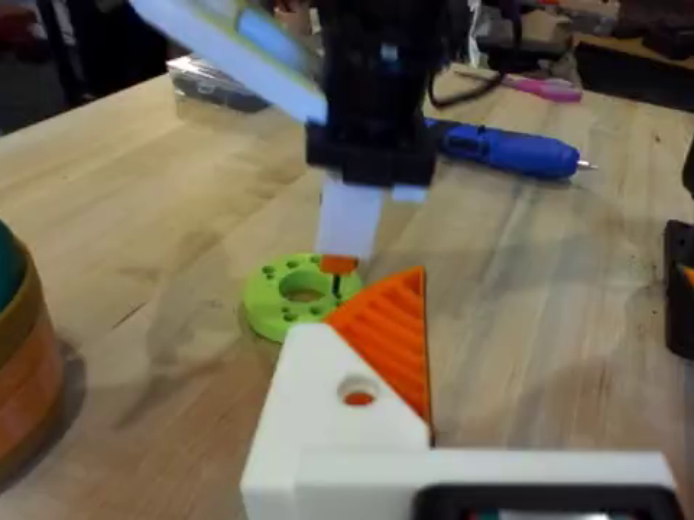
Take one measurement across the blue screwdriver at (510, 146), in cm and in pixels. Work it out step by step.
Actual span ≈ 4.2 cm
Endpoints: (506, 169), (513, 132)
Apparent span = √((513 − 506)² + (169 − 132)²) = 38 px
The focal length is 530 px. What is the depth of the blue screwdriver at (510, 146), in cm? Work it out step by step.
Depth = focal length × actual span ÷ apparent span = 530 × 4.2 ÷ 38 = 58.6 cm
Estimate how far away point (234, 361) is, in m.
0.356
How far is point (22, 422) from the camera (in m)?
0.267
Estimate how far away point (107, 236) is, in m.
0.450
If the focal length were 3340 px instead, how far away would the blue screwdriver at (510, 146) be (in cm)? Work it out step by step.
Depth = focal length × actual span ÷ apparent span = 3340 × 4.2 ÷ 38 = 369.2 cm
